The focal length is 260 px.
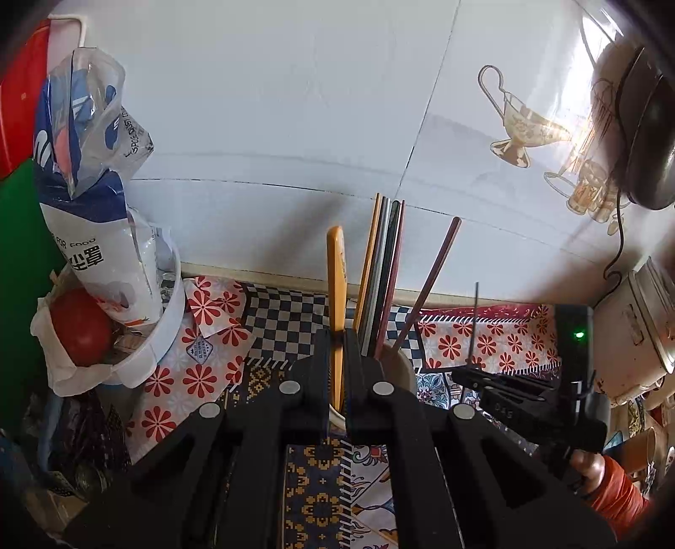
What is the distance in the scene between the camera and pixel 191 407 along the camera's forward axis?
22.2 centimetres

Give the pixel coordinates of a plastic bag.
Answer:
(93,219)

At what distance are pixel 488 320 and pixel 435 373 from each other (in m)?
0.151

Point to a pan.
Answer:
[650,126]

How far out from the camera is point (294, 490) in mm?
195

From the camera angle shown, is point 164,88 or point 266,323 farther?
point 266,323

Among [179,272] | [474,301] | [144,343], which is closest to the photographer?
[144,343]

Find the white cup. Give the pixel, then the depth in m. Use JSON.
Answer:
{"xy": [403, 365], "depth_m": 0.223}

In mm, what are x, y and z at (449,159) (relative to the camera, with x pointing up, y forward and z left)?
(101, 203, -100)

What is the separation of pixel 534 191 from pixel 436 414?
272mm

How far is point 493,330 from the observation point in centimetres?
37.7

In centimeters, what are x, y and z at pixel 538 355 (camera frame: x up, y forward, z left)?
(-15.4, 35.4, -36.9)

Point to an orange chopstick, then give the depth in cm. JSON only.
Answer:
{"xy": [336, 287], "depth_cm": 11.6}

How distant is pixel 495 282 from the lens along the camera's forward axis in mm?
329

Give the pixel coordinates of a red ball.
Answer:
[78,329]

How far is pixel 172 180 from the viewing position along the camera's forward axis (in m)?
0.214

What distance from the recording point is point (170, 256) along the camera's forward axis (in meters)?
0.239

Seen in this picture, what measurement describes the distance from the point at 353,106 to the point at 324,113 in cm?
2.3

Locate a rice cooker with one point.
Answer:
(637, 334)

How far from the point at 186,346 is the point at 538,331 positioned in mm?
598

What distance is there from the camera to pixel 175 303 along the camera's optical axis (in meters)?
0.217

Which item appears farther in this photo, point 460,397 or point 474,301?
point 474,301

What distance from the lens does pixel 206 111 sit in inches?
6.56
